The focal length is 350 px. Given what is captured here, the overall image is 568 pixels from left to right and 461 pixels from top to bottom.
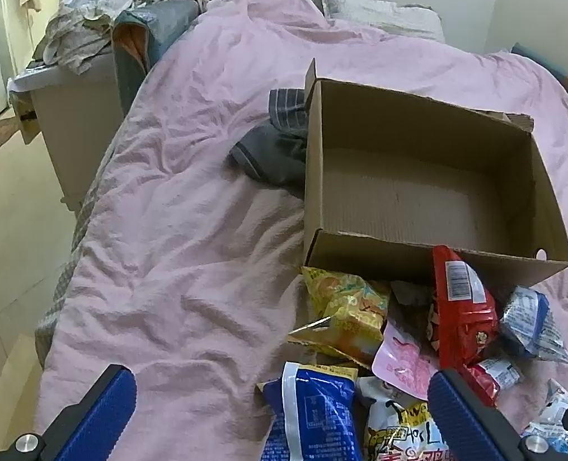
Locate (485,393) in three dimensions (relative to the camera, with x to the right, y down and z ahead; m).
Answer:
(0.152, 0.117, 0.205)

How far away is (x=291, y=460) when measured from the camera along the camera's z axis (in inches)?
6.72

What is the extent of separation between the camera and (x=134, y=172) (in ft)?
1.332

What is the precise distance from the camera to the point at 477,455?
6.3 centimetres

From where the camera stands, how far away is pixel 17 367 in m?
0.550

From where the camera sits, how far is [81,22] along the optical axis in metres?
0.626

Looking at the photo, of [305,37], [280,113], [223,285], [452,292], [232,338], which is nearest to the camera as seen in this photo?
[452,292]

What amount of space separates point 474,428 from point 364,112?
34.7cm

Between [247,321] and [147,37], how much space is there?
0.467 metres

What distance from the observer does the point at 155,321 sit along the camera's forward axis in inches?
10.35

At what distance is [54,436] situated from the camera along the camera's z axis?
0.194 feet

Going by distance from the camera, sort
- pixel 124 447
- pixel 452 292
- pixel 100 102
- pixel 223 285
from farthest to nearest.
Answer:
pixel 100 102
pixel 223 285
pixel 452 292
pixel 124 447

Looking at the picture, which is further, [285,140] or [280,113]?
[280,113]

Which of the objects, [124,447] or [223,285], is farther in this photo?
[223,285]

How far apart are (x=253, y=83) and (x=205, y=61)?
106 mm

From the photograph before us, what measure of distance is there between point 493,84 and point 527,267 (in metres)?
0.949

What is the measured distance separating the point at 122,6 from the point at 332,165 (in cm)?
72.4

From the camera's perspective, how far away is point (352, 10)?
1.323m

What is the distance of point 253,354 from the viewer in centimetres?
25.6

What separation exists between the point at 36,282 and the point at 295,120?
3.061 ft

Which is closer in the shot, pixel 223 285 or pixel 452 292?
pixel 452 292

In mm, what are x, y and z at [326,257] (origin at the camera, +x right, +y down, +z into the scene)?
(35, 22, 285)

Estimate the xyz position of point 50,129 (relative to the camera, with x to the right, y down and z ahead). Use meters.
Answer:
(-0.635, -0.299, 0.764)
